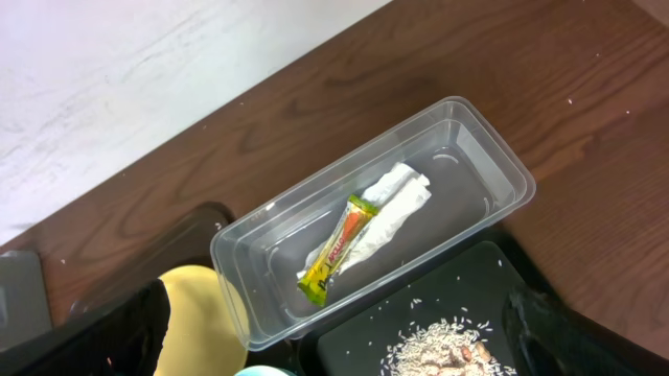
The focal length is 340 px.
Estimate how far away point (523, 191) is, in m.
0.310
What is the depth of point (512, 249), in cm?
38.4
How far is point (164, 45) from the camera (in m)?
0.431
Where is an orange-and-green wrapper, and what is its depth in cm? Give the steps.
Pixel: (361, 210)
Edges: (308, 298), (364, 201)
Apparent size = sqrt((364 - 308)^2 + (298 - 201)^2) = 112 px
Actual size ≈ 13.5 cm
Depth = focal length * actual size / apparent size = 340 * 13.5 / 112 = 41.0 cm
